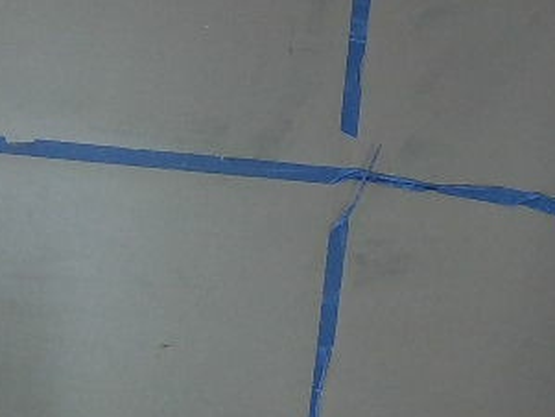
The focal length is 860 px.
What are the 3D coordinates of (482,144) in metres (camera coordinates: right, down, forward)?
(0.116, -0.036, 0.477)

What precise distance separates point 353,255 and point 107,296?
14.3 cm

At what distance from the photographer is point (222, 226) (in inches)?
19.46

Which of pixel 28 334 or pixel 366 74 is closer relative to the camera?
pixel 366 74

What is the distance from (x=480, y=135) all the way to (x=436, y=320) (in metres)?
0.111

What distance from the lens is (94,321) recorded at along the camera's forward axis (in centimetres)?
51.0

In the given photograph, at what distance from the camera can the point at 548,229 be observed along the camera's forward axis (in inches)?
19.13

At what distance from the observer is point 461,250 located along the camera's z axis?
0.491m

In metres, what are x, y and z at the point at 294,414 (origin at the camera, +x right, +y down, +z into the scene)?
(0.010, 0.121, 0.517)

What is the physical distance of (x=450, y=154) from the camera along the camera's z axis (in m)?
0.479

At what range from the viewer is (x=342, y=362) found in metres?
0.509

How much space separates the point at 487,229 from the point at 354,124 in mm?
98

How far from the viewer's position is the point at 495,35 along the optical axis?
0.463 meters

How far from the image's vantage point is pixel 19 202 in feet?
1.628

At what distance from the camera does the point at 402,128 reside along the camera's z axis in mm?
477

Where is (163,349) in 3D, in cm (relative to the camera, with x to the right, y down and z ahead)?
(-6.6, 8.2, 51.2)

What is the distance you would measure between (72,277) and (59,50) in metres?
0.129

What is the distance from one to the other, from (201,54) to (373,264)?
0.154 m

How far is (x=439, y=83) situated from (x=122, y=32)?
17.8cm

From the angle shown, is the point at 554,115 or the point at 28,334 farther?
the point at 28,334
